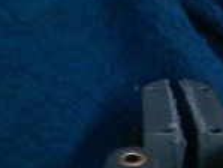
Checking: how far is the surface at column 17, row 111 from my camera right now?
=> 0.098 meters, roughly.
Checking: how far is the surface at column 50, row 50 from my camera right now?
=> 0.110 meters, roughly.
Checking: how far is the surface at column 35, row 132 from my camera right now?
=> 0.097 meters, roughly.
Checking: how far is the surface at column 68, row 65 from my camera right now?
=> 0.109 meters, roughly.
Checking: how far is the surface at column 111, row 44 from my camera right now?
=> 0.118 meters, roughly.
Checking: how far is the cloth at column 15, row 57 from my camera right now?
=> 0.104 meters, roughly.
